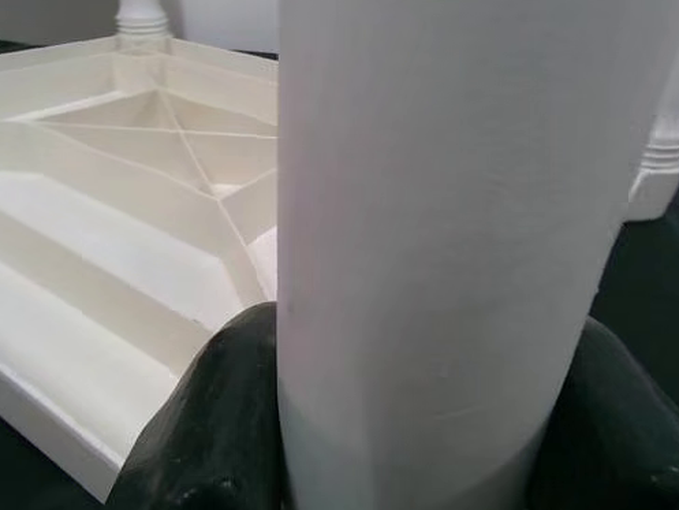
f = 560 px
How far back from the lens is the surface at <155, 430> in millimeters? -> Around 62mm
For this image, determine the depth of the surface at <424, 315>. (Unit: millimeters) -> Around 52mm
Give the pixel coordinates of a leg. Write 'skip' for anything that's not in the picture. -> <454, 212>
